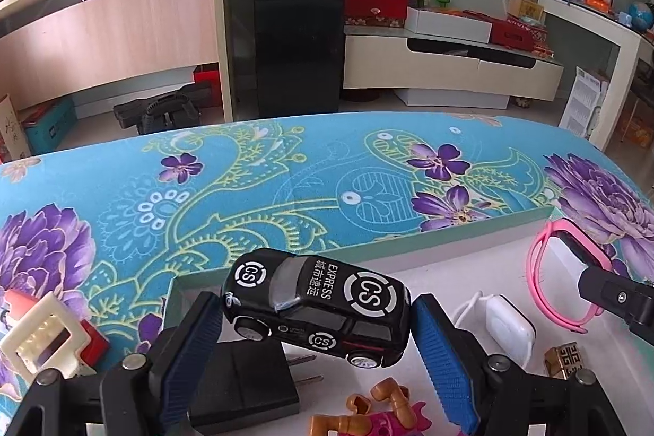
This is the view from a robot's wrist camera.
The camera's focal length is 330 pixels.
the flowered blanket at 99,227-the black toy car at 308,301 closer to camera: the black toy car
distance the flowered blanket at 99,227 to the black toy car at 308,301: 22.3 cm
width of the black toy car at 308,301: 3.3 cm
